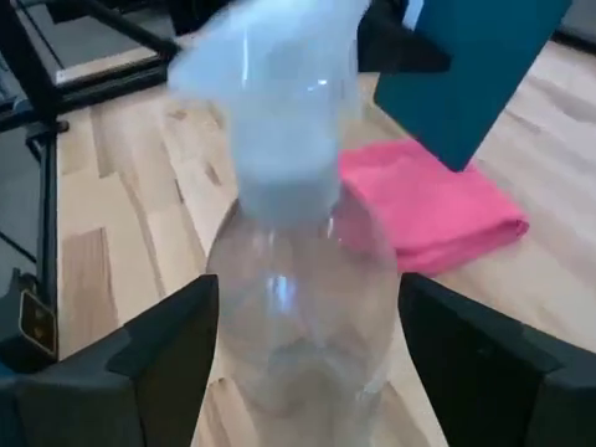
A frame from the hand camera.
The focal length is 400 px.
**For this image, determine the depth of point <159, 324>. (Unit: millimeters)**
Close to 72 mm.

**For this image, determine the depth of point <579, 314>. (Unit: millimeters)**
Close to 304 mm.

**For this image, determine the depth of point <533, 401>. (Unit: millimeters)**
Close to 62 mm.

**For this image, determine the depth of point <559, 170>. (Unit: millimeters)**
Close to 417 mm.

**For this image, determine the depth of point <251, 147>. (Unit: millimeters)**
Close to 112 mm.

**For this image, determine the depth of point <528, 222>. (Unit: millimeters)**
Close to 348 mm.

